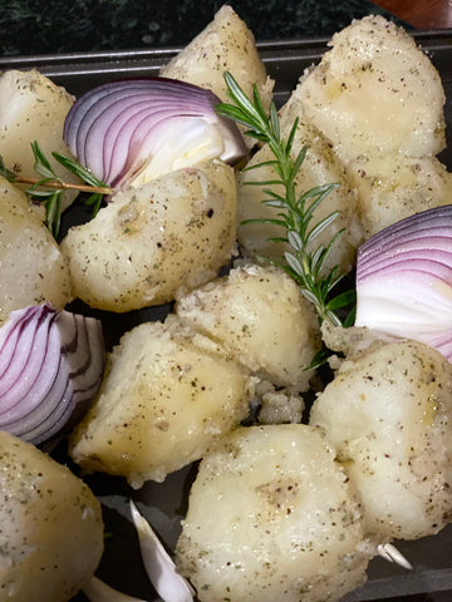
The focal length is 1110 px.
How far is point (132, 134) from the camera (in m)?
0.404
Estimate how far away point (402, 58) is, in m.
0.411
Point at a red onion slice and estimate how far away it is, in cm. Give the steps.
Location: (148, 129)
Endpoints: (63, 132), (236, 128)
Span in the image = sqrt((236 - 63)^2 + (132 - 128)^2) = 173 px
True span: about 6.3 cm
Distance = focal length * true span / span in the image = 1110 * 6.3 / 173 = 40.4 cm
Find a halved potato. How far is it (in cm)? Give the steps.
Location: (161, 404)
Endpoints: (83, 467), (221, 354)
Span in the image = sqrt((221 - 83)^2 + (467 - 354)^2) = 178 px
True span: about 5.8 cm
Distance = focal length * true span / span in the image = 1110 * 5.8 / 178 = 36.2 cm
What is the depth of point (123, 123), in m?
0.404
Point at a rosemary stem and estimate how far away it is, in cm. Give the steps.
Location: (65, 186)
Endpoints: (15, 178), (113, 192)
Span in the image = sqrt((113 - 15)^2 + (192 - 178)^2) = 99 px
True span: about 3.6 cm
Distance = focal length * true span / span in the image = 1110 * 3.6 / 99 = 40.4 cm
